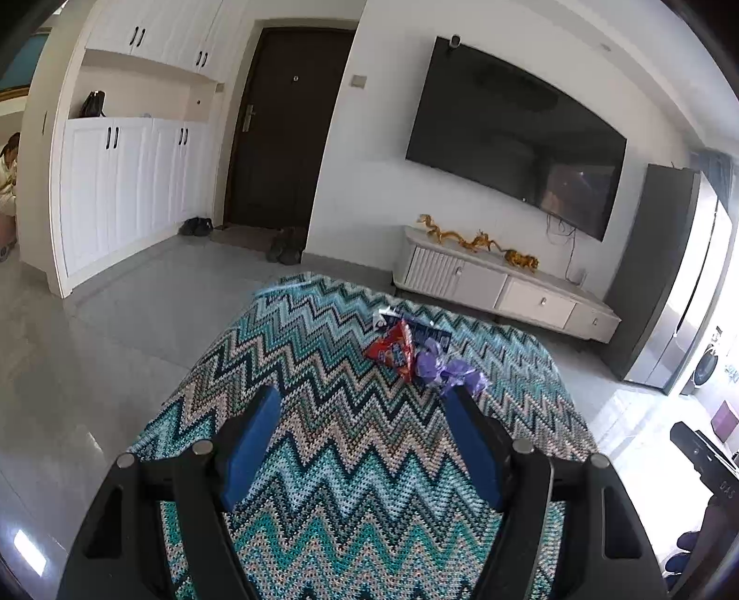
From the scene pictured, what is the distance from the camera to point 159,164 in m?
1.447

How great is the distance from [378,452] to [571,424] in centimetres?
33.8

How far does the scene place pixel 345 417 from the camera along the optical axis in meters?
0.303

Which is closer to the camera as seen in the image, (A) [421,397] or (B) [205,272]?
(A) [421,397]

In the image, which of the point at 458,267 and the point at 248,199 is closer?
the point at 458,267

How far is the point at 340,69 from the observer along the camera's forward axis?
5.919 feet

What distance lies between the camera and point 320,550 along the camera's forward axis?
16.2cm

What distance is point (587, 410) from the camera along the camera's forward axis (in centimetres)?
115.1

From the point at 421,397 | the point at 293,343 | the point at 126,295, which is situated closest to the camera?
the point at 421,397

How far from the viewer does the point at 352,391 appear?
342mm

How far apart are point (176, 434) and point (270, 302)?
11.25 inches

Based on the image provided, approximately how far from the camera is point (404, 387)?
372 millimetres

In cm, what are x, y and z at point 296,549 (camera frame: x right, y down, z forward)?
(-5.7, 19.6, 15.9)

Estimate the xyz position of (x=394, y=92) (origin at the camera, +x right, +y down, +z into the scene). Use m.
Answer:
(0.159, -1.255, 1.412)

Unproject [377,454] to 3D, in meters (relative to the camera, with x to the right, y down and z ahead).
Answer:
(0.008, 0.158, 0.267)

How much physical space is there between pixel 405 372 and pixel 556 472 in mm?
323

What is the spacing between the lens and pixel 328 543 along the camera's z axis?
0.170 m

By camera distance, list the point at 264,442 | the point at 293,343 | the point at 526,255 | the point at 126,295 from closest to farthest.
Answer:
1. the point at 264,442
2. the point at 293,343
3. the point at 126,295
4. the point at 526,255

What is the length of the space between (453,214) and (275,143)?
159.8cm

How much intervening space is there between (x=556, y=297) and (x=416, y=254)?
0.986m

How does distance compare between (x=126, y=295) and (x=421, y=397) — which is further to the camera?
(x=126, y=295)

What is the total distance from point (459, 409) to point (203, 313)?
137.1cm

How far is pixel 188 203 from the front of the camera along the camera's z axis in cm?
195.7
